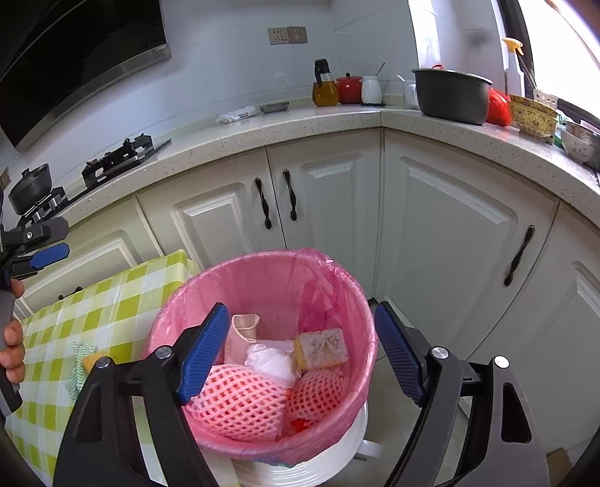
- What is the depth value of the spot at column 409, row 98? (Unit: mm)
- I'd estimate 485 millimetres.
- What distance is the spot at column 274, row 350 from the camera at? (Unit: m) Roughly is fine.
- It's 0.28 metres away.
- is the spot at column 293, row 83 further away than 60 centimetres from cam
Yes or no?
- yes
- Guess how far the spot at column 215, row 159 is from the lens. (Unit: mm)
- The camera is 413 millimetres from the spot at column 215, row 159.
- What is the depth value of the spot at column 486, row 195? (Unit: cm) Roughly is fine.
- 30 centimetres from the camera.
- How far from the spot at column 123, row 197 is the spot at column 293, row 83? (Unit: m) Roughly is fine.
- roughly 0.85 metres
